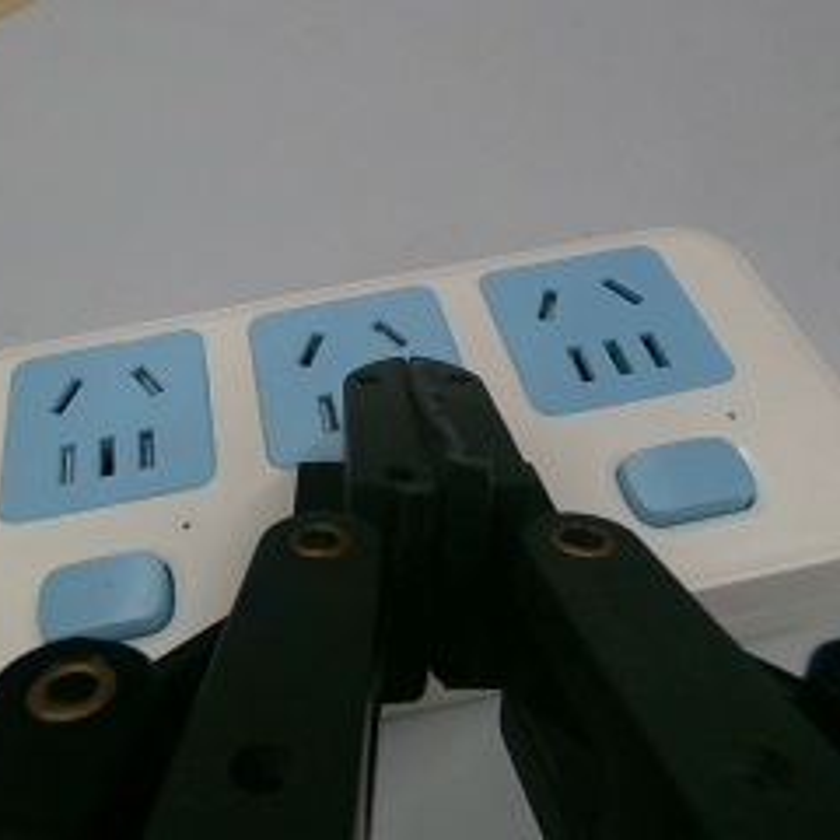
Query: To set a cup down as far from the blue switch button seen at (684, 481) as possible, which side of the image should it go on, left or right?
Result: left
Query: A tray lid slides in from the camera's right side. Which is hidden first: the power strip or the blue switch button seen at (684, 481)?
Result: the blue switch button
